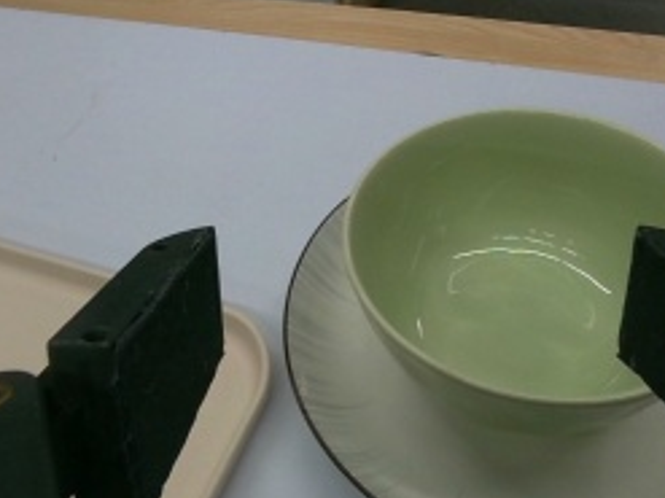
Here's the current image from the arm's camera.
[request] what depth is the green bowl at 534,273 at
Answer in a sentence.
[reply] Seen from the camera, the green bowl at 534,273 lies at a depth of 0.233m.
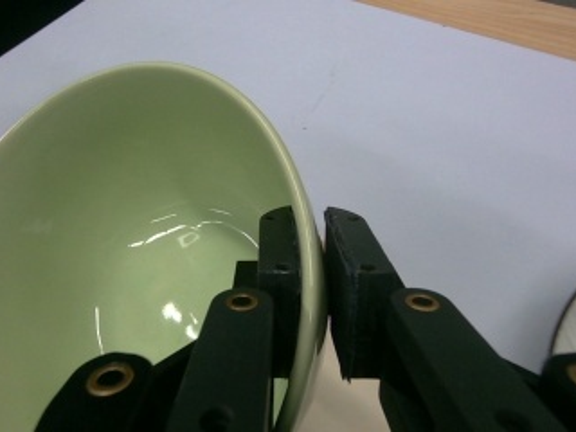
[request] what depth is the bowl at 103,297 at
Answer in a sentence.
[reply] Seen from the camera, the bowl at 103,297 lies at a depth of 0.129m.
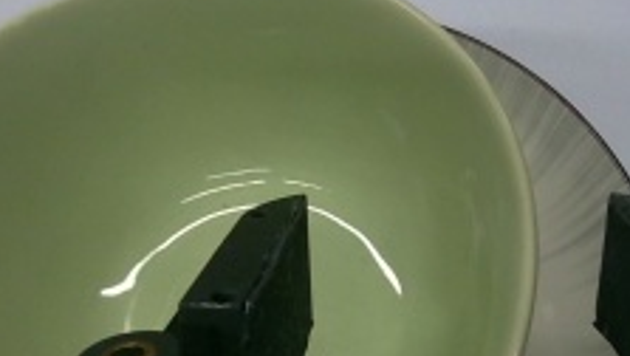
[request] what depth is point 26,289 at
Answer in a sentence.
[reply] Seen from the camera, point 26,289 lies at a depth of 0.144m.
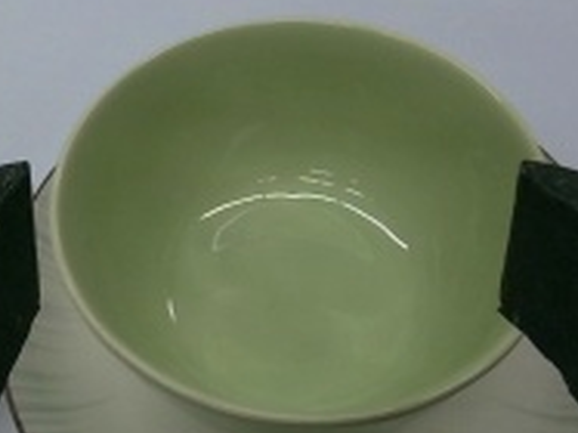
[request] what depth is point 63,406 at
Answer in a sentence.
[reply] Seen from the camera, point 63,406 lies at a depth of 0.180m.
